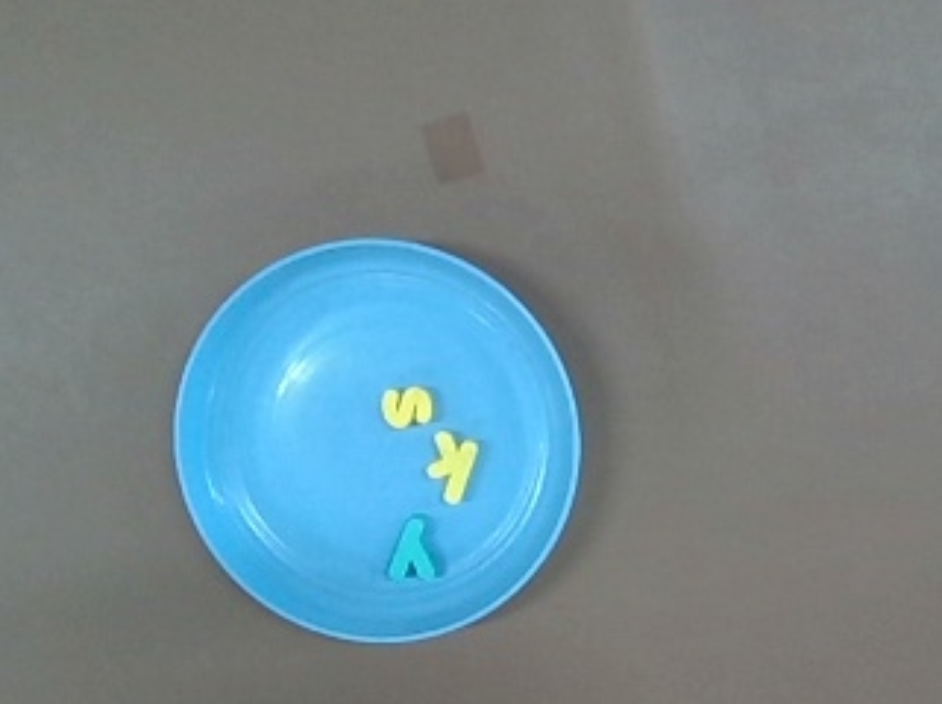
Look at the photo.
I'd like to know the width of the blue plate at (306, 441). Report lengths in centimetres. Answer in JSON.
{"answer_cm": 19.6}

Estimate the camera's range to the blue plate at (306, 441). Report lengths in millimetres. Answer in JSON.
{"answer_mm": 572}

